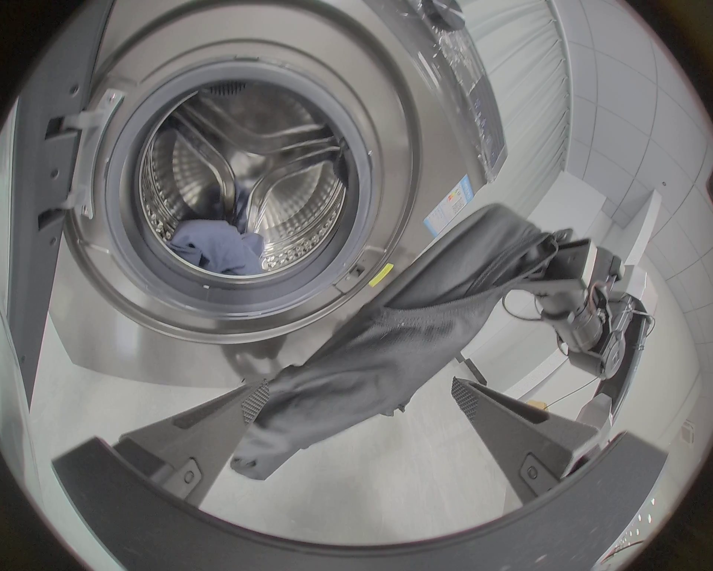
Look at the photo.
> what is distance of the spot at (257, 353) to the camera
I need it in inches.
14.1 in.
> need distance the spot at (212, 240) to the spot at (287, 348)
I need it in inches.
10.5 in.
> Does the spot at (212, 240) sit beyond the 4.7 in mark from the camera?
Yes.
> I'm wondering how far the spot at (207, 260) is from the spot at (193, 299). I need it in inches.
3.6 in.
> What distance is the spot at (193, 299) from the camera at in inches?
8.8 in.
